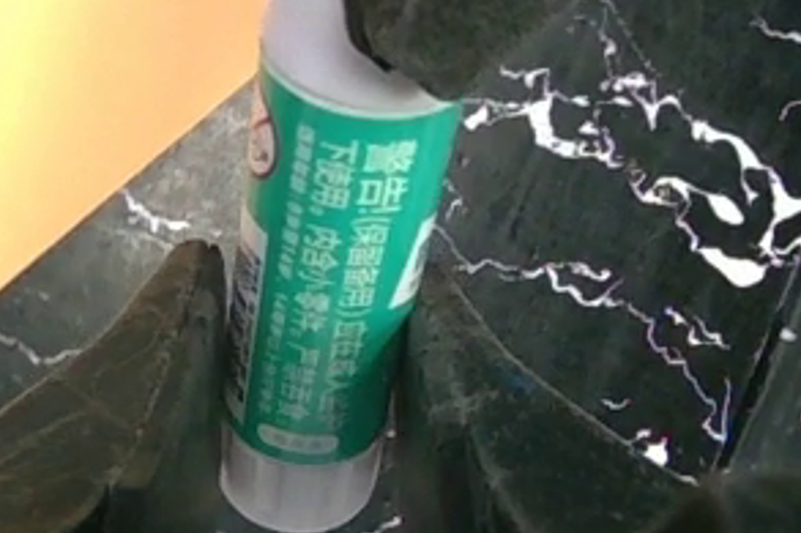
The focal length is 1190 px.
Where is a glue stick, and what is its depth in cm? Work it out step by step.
Pixel: (354, 135)
Edge pixels: (249, 154), (445, 177)
Apparent size = √((445 - 249)² + (177 - 154)²) = 197 px
True size ≈ 1.9 cm
Depth = focal length · true size / apparent size = 1190 · 1.9 / 197 = 11.5 cm
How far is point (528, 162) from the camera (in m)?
0.340
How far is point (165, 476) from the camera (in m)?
0.087
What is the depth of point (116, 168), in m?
0.293
